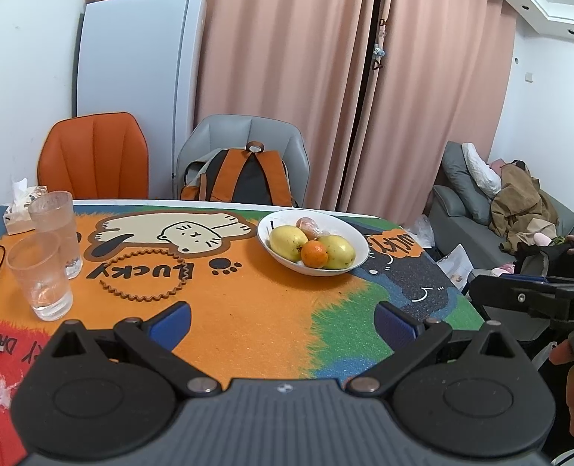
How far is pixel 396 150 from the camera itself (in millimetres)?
1771

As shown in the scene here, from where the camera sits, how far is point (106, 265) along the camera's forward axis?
37.9cm

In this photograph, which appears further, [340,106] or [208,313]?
[340,106]

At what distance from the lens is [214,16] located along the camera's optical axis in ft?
3.757

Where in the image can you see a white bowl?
(356, 237)

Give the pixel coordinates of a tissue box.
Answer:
(16,212)

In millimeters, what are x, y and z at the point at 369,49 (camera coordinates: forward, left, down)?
(1397, -515, -1136)

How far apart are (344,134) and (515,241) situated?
4.516ft

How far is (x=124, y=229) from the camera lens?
1.576 feet

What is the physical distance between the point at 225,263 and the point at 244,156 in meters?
0.551

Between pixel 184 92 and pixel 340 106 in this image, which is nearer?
pixel 184 92

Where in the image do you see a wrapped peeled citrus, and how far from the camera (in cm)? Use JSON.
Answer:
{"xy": [308, 227], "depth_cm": 45.9}

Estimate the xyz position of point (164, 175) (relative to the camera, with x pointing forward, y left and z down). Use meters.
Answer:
(1.120, 0.535, -0.254)

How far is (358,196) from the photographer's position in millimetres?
1896

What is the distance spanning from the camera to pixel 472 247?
157.3 cm

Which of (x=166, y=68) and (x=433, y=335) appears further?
(x=166, y=68)

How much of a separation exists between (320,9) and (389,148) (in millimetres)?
1026

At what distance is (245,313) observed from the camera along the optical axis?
36.2 centimetres

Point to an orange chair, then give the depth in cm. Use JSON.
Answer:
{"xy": [94, 156], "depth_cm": 88.5}

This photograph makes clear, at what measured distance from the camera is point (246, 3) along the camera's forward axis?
1.150m

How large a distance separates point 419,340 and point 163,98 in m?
1.202

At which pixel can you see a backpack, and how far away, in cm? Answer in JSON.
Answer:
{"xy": [242, 175], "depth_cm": 86.7}
